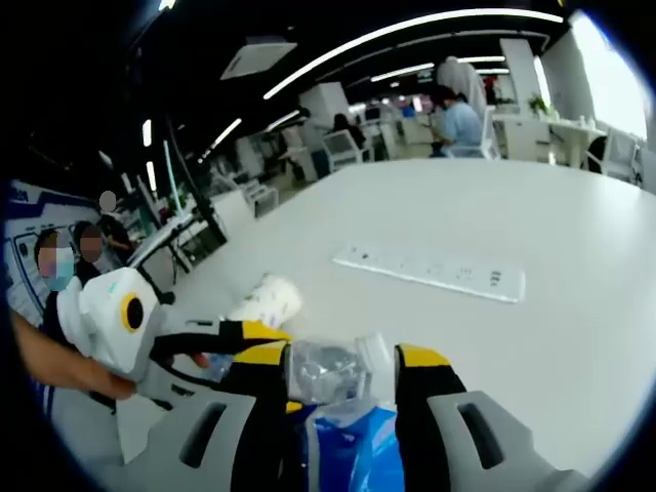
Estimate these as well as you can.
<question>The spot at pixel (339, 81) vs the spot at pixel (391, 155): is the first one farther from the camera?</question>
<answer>yes</answer>
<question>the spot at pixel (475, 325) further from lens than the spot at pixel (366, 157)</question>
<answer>no</answer>
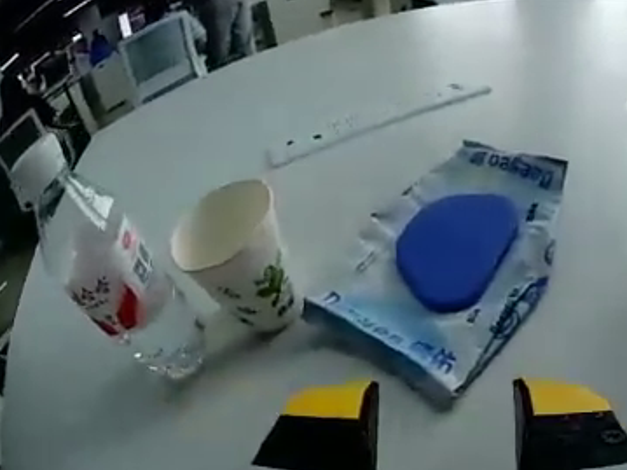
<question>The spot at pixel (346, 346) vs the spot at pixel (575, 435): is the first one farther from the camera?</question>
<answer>yes</answer>
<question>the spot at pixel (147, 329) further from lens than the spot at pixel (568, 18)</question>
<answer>no</answer>
